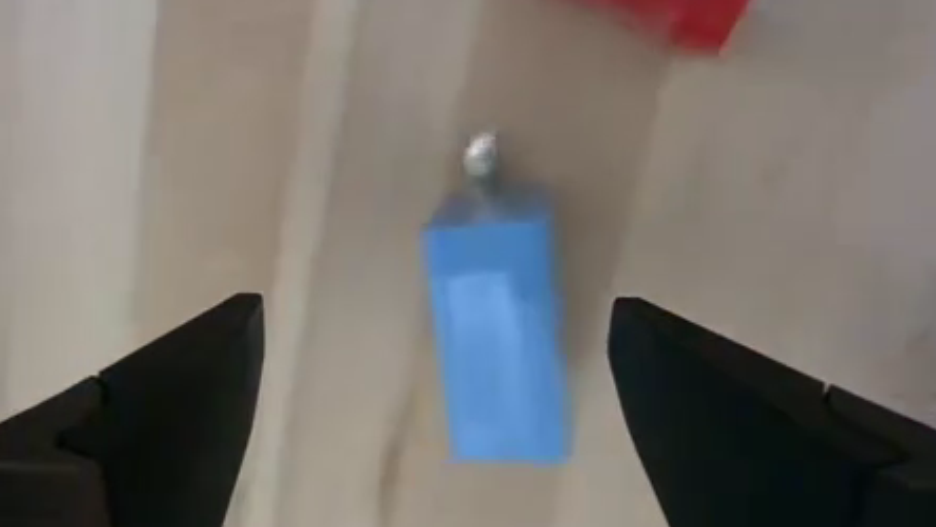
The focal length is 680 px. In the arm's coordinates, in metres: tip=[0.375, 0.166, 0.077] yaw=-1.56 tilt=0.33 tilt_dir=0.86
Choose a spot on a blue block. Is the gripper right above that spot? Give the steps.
Blue block: pixel (496, 338)
Spot straight below the gripper: (465, 266)
Gap right in the image ≈ 0.008 m
Gap up in the image ≈ -0.016 m
Image right, in the arm's axes = (cos(yaw), sin(yaw)) = (cos(-1.56), sin(-1.56)) = (0.011, -1.000)
Image up, in the arm's axes = (-sin(yaw), cos(yaw)) = (1.000, 0.011)
Move = gap right × image right + gap up × image up = 0.008 × (0.011, -1.000) + (-0.016) × (1.000, 0.011) = (-0.016, -0.008) m
Goal = tip + move = (0.375, 0.166) + (-0.016, -0.008) = (0.359, 0.158) m
Distance to move = √((-0.016)² + (-0.008)²) = 0.018 m
Lined up (within 0.02 m)? 0.018 < 0.02, so yes
